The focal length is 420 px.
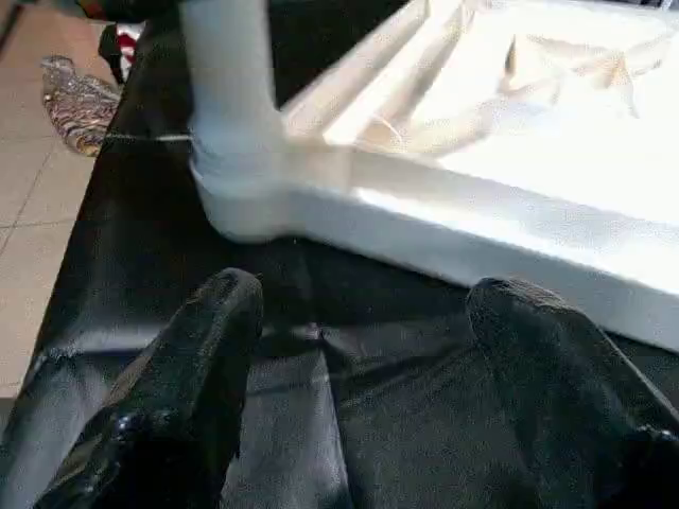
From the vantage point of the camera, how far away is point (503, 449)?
162 mm

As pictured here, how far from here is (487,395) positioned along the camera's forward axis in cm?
17.9

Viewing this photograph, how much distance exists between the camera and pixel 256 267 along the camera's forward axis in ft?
0.746

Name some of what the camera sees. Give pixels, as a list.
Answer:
- corner socket [239,195]
- patterned cloth [79,100]
- black sheet [350,415]
